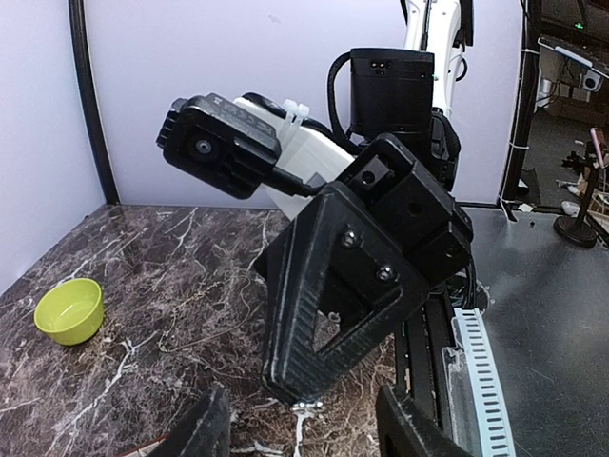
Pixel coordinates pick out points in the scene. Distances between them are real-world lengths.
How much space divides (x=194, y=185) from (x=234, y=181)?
2.230ft

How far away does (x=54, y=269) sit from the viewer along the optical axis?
524 mm

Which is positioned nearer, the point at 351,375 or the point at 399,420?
the point at 399,420

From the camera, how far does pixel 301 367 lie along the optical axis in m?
0.095

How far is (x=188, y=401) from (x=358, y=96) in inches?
13.34

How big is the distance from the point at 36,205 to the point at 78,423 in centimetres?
53.3

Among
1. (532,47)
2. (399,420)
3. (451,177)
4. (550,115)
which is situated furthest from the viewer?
(550,115)

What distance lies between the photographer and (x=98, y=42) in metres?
0.620

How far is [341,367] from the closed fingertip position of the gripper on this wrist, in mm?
17

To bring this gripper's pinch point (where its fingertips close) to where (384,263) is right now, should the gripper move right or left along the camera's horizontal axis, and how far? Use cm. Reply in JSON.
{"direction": "right", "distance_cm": 3.4}

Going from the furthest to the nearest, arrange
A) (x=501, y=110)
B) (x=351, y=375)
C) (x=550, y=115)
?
(x=550, y=115)
(x=501, y=110)
(x=351, y=375)

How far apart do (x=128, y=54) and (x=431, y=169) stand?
0.739 m

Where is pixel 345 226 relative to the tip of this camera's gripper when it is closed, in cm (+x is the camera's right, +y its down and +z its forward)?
(1.7, -5.5, 3.7)

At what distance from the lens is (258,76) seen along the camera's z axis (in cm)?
61.8

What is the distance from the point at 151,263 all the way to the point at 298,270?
500mm

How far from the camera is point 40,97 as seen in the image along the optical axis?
0.540 meters

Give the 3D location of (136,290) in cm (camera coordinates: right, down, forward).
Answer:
(-25.7, 9.8, 47.5)

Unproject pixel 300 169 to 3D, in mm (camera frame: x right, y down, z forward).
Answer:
(2, -30, 163)

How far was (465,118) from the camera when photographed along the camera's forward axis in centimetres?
59.0

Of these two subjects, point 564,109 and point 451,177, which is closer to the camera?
point 451,177

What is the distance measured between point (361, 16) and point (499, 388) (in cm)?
63.4

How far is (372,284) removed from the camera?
13.3cm

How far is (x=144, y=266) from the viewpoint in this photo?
531 millimetres

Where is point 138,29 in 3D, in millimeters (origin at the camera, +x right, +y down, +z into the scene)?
(-365, -460, 595)

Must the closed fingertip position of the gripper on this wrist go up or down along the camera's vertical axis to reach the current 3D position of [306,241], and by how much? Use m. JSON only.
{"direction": "up", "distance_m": 0.050}

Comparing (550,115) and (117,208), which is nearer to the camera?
(117,208)

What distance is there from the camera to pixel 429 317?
40.3 centimetres
